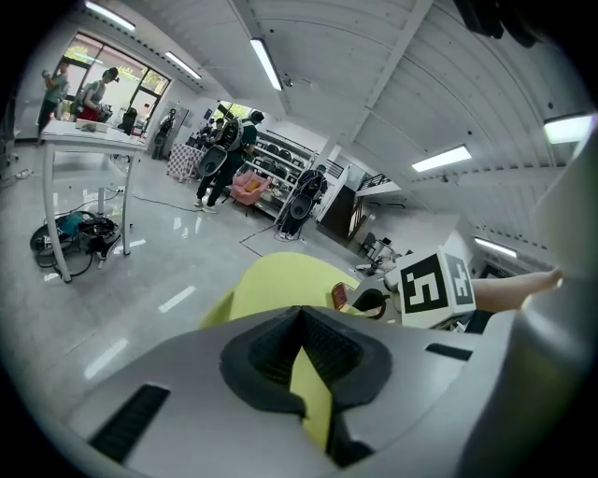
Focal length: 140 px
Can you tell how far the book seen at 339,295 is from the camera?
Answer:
33 cm
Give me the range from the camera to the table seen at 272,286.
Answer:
28 cm
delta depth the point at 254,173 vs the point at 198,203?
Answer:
114 cm
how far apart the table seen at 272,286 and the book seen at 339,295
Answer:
17 cm
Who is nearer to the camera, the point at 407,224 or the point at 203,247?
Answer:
The point at 203,247
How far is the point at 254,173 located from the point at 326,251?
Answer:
255 cm
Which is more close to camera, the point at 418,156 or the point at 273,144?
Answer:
The point at 418,156
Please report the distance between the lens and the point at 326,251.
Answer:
345 cm
